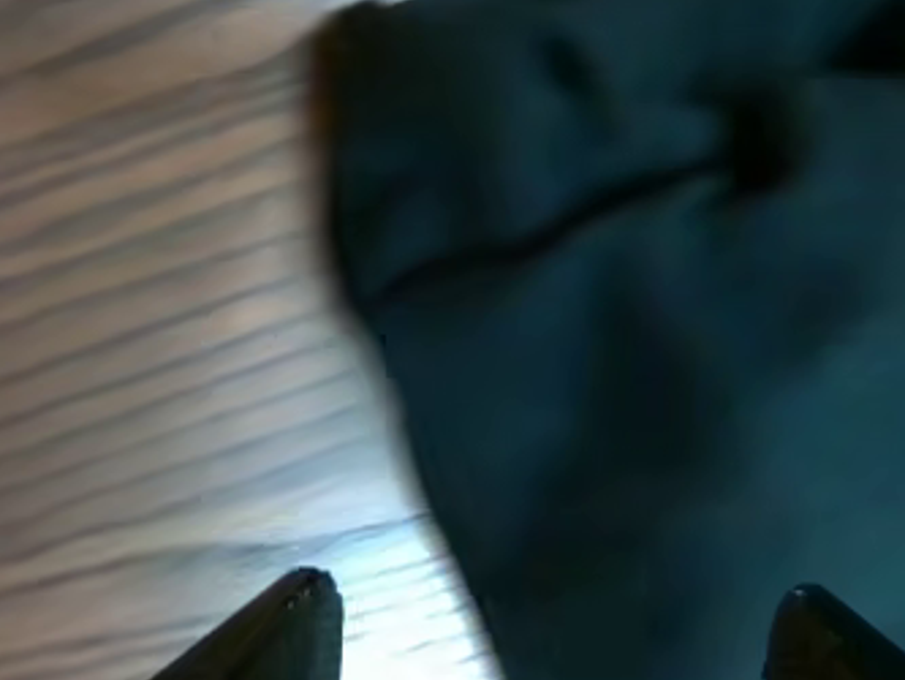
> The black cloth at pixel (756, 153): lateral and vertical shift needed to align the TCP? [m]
right 0.037m / up 0.024m
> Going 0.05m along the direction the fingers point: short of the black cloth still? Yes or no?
yes
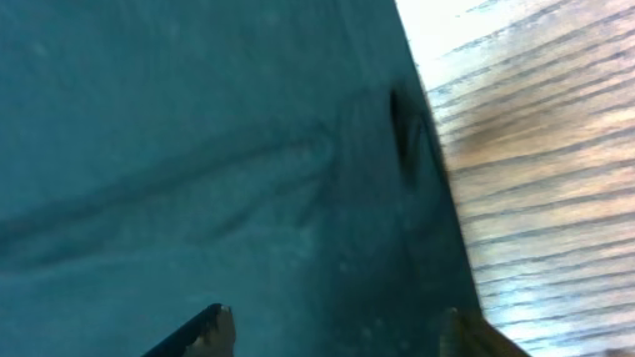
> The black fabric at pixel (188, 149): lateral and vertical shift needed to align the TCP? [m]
left 0.058m / up 0.016m
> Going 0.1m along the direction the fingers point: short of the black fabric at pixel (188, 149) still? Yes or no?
no
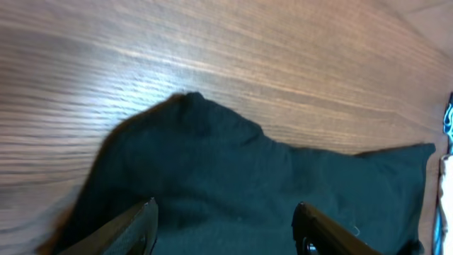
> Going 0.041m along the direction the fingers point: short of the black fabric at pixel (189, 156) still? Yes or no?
yes
